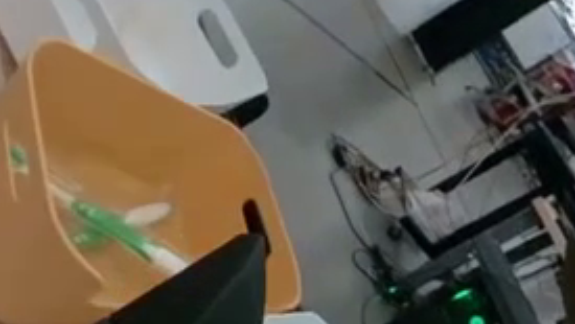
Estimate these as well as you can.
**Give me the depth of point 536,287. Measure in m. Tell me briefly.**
From the lens, point 536,287 is about 3.32m away.

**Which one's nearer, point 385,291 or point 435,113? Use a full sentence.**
In this photo, of point 385,291 and point 435,113, the one closer to the camera is point 385,291.

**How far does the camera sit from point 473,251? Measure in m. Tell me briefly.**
In this image, the depth of point 473,251 is roughly 3.12m.

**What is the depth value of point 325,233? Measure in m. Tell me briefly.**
The camera sees point 325,233 at a depth of 2.98m.

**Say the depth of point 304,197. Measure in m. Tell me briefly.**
The camera depth at point 304,197 is 2.99m.

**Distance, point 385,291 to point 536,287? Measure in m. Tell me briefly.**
The distance separating point 385,291 and point 536,287 is roughly 0.80m.

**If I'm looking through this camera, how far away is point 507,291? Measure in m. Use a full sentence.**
From where the picture was taken, point 507,291 is about 2.90m away.

